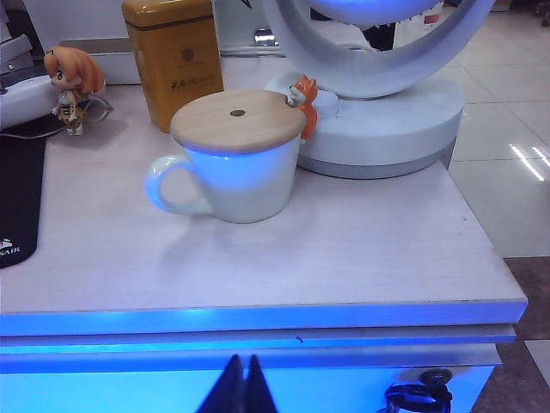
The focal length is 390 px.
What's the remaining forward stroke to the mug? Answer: Still 19.2 centimeters.
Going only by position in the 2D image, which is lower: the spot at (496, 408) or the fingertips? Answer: The spot at (496, 408) is lower in the 2D image.
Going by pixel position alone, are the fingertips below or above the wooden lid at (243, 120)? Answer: In the camera image, the fingertips are below the wooden lid at (243, 120).
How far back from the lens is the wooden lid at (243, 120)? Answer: Somewhere near 29.1 centimeters.
